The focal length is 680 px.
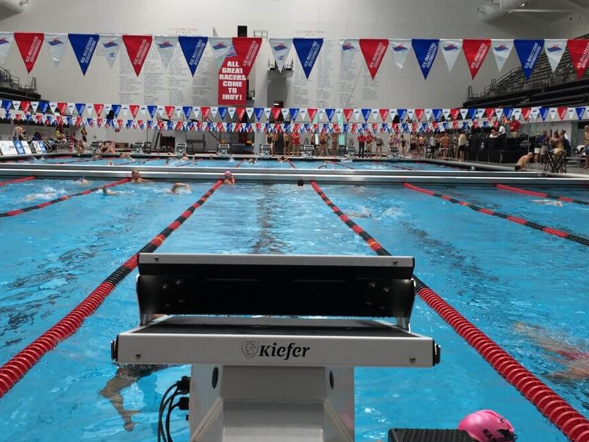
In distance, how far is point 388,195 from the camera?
1164cm

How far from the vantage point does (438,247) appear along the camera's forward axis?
6745mm

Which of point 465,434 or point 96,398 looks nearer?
point 465,434

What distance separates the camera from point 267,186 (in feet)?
41.2

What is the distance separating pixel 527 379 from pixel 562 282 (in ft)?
8.02

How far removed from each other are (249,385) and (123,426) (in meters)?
1.82

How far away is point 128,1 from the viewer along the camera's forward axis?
2776 cm

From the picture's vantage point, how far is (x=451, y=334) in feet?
12.8

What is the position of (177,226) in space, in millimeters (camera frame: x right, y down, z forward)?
(-1302, 62, 7444)

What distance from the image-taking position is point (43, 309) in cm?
416

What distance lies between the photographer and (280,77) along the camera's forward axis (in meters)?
28.0

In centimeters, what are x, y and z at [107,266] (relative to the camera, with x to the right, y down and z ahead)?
(-154, 38, 551)

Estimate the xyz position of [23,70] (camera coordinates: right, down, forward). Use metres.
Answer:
(-11.92, -6.57, 29.37)

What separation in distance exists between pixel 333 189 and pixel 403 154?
17795 millimetres

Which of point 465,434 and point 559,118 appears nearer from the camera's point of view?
point 465,434

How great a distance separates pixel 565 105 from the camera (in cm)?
2308

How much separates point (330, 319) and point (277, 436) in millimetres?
256

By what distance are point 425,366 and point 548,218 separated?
8.57 meters

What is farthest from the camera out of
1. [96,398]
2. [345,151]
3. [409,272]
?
[345,151]

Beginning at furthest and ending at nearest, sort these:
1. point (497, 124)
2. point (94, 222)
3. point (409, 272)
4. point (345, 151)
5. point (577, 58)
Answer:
1. point (345, 151)
2. point (497, 124)
3. point (577, 58)
4. point (94, 222)
5. point (409, 272)

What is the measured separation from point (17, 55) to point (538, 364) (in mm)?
29584

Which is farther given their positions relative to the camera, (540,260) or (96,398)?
(540,260)

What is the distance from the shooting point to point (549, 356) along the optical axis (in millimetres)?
3558
